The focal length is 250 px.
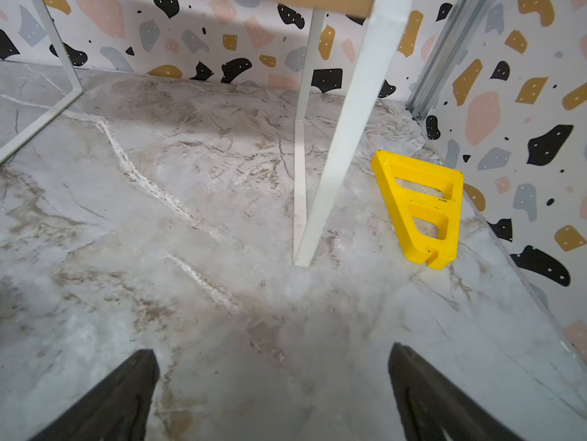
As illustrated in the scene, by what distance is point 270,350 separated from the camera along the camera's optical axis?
0.506 ft

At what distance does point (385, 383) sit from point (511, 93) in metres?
0.354

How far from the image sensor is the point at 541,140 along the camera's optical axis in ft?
0.946

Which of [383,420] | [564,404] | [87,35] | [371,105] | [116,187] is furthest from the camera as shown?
[87,35]

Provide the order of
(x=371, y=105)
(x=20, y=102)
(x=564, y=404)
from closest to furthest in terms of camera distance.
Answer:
(x=371, y=105) < (x=564, y=404) < (x=20, y=102)

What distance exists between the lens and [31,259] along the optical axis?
159mm

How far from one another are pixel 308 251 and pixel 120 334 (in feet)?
0.422

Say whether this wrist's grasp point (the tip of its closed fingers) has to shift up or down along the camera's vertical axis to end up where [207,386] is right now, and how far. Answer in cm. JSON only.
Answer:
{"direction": "down", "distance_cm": 3.8}

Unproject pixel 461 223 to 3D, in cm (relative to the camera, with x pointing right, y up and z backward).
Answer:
(16.6, -0.2, -25.9)

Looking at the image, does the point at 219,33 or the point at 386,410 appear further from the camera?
the point at 219,33

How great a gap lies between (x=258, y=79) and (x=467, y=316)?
39.9 centimetres

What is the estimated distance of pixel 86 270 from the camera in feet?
0.530

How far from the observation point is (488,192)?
0.340 m

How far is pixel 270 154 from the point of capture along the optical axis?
0.898ft

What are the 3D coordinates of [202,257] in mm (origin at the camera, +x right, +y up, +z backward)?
(-70, -26, -184)

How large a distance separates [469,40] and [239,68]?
340 mm

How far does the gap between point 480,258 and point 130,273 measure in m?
0.287

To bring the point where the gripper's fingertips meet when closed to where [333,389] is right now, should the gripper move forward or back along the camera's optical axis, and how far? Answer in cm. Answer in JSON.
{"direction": "forward", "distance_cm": 5.3}

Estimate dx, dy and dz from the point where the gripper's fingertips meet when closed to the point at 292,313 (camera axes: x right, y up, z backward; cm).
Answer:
(0.6, -0.9, -7.6)

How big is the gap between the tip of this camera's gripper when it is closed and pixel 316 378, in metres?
0.070

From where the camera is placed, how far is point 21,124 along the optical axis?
23.7 cm

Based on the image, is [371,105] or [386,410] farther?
[386,410]

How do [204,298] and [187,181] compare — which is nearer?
[204,298]

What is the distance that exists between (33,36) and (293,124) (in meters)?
0.401

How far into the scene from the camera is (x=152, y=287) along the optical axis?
16.3 centimetres

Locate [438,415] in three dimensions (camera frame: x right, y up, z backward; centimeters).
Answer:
(4.0, -5.1, -7.3)

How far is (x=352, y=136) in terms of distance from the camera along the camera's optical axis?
0.357 ft
